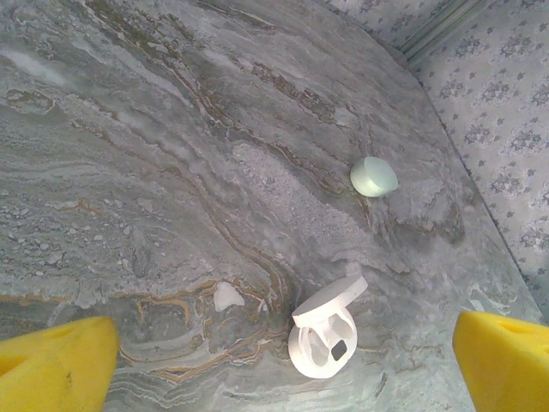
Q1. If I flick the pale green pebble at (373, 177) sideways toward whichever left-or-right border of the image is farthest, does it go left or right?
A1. left

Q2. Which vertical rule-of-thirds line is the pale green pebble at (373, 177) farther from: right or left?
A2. left

